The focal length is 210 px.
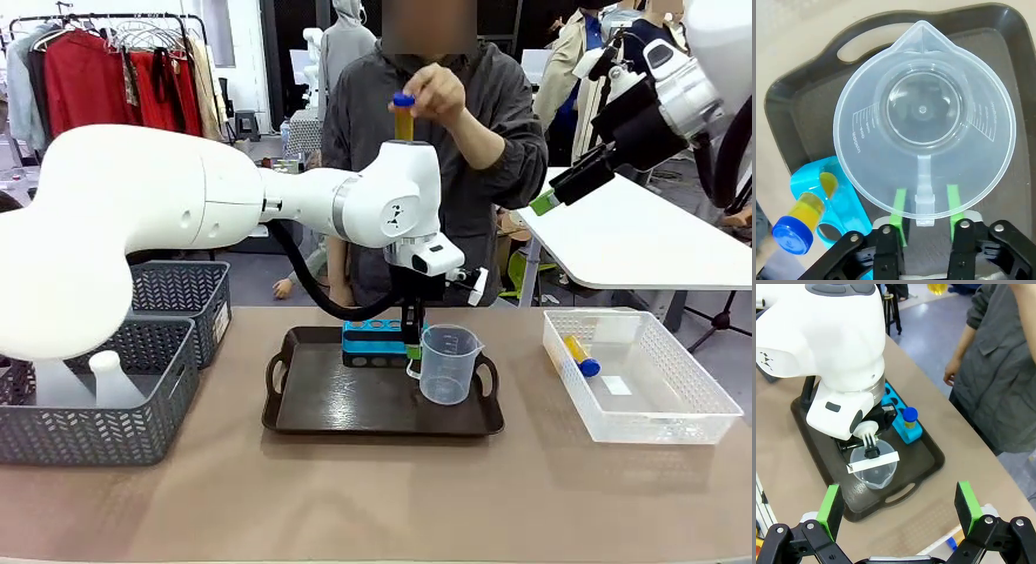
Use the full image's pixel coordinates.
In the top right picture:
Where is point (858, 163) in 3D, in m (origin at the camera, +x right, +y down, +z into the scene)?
(-0.022, 0.014, 0.124)

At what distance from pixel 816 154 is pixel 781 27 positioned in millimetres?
164

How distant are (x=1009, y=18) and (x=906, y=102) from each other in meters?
0.135

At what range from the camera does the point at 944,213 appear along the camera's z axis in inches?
4.39

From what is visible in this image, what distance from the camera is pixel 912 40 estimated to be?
3.77 inches

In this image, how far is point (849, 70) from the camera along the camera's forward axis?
21.1 centimetres

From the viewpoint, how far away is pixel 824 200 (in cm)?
19.0

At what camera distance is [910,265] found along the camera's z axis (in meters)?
0.280

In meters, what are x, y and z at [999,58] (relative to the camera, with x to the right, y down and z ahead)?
(0.106, -0.085, 0.189)

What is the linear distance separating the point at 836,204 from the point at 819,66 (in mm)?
142

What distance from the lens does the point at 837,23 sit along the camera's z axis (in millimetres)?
200

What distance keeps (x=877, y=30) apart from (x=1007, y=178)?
0.718ft

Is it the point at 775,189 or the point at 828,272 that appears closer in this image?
the point at 828,272

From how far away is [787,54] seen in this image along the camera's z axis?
0.704 feet

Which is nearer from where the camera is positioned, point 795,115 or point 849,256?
point 849,256

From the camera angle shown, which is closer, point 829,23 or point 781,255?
point 829,23

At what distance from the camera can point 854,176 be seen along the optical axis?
0.372ft

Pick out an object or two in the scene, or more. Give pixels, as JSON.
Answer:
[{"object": "beaker", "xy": [922, 111]}]
